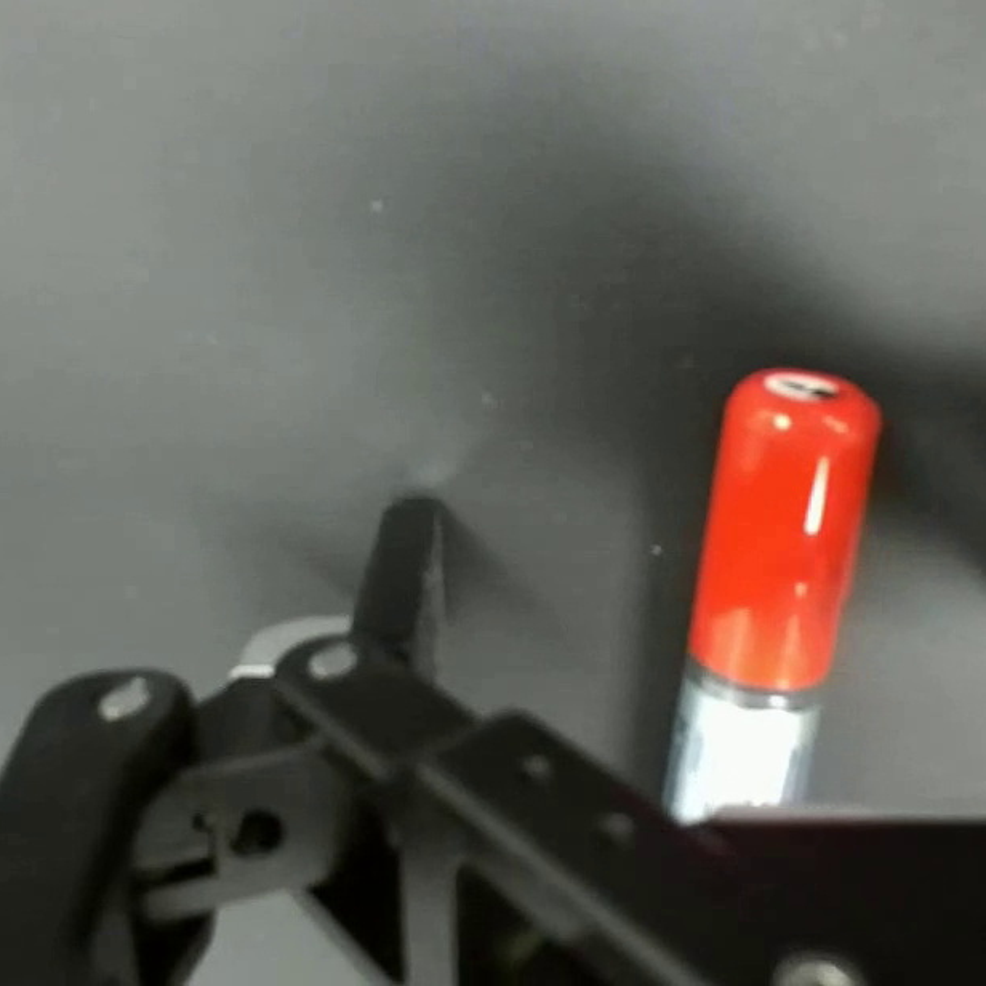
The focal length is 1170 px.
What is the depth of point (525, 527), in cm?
16.1
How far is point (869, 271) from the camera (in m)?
0.146
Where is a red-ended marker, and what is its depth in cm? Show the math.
Pixel: (799, 436)
Edges: (696, 586), (839, 614)
Size in the image = √((839 − 696)² + (614 − 586)²) = 146 px
Real size ≈ 1.8 cm
Distance = focal length × real size / size in the image = 1170 × 1.8 / 146 = 14.4 cm
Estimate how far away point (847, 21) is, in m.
0.136
